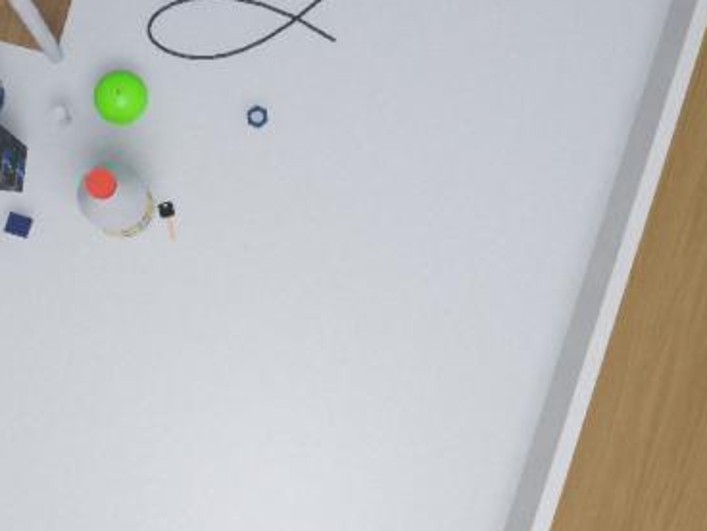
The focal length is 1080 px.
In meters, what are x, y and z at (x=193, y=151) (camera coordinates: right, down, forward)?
(-0.207, -0.147, 1.382)

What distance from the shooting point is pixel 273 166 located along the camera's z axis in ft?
4.575

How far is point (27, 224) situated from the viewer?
132.7cm

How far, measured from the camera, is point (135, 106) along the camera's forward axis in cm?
132.1

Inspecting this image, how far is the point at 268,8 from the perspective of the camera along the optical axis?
1398 mm

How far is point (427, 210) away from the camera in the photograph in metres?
1.417

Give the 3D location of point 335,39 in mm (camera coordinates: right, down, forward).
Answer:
(-23, -297, 1406)

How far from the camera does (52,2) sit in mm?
1359

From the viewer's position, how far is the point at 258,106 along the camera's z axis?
138.1 centimetres

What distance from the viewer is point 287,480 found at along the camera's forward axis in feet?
4.531

